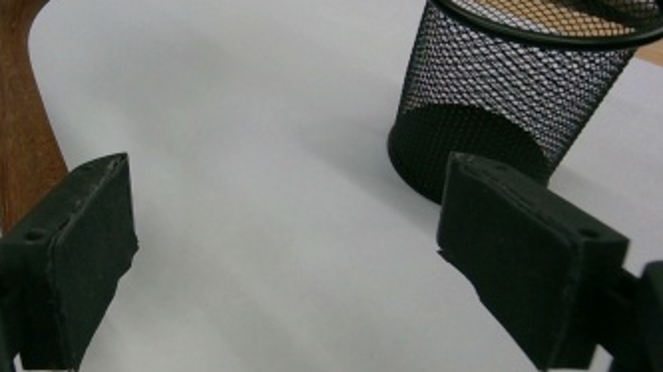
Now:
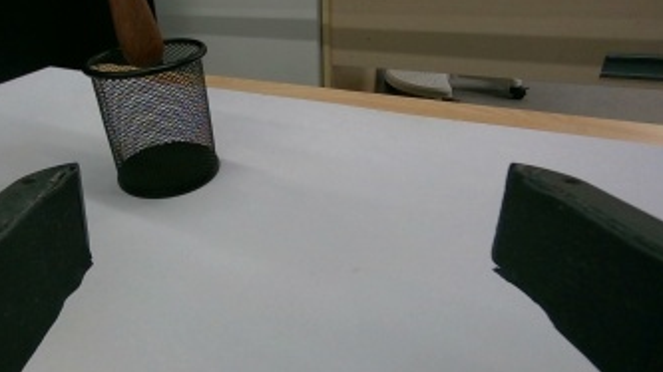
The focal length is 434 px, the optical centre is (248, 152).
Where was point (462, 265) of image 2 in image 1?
out of view
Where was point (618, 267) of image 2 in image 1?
on the gripper
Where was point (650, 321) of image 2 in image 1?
on the gripper
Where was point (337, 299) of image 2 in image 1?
out of view
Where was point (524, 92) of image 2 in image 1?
out of view
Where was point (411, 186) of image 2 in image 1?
out of view
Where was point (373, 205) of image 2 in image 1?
out of view
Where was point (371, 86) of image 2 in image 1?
out of view
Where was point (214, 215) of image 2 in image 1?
hidden
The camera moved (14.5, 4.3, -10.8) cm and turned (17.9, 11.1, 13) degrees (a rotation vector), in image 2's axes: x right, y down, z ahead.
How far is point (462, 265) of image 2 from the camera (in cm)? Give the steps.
Same point in image 1: out of view, so can't triangulate
Estimated depth ≈ 23.7 cm
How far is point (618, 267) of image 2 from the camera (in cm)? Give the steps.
Same point in image 1: it moves with the camera, so can't triangulate
Estimated depth ≈ 6.6 cm
